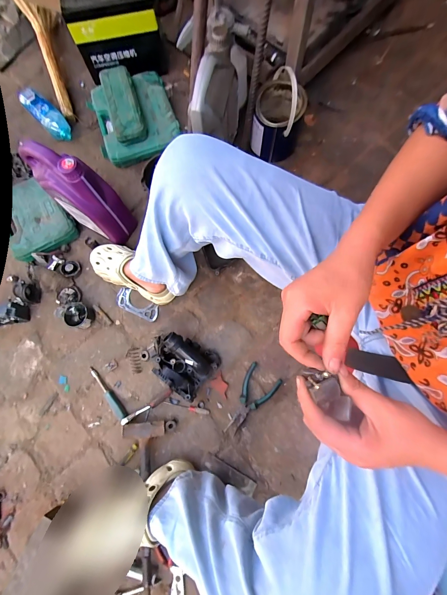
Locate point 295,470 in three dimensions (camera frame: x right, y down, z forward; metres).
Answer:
(0.172, 0.416, 0.675)

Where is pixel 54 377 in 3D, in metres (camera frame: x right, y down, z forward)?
(-0.447, 0.212, 0.745)

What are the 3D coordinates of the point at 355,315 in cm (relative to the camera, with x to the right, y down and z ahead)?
(12.4, 1.7, 26.4)

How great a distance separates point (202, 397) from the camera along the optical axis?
727 mm

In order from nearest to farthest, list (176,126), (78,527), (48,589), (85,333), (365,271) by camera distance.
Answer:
(365,271) < (48,589) < (78,527) < (85,333) < (176,126)

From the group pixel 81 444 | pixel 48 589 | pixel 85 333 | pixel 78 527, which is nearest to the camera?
pixel 48 589

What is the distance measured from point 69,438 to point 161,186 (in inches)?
26.60

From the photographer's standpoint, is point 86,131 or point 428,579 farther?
point 86,131

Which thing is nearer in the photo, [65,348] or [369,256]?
[369,256]

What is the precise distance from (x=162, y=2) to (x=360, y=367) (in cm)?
138.8

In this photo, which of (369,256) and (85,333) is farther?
(85,333)

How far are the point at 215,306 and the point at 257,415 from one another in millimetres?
302

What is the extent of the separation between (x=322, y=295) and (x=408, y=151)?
0.208m

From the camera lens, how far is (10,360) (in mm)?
755

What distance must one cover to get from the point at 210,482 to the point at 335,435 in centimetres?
43.0

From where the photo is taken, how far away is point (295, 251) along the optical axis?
0.411 m

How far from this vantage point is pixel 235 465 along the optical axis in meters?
0.690

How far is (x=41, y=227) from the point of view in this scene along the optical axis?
80.4cm

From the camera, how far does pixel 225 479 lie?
0.670 meters

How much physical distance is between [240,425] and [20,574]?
1.822 feet

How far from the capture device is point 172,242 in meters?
0.503

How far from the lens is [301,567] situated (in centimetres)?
28.4

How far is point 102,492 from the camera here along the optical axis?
640 mm
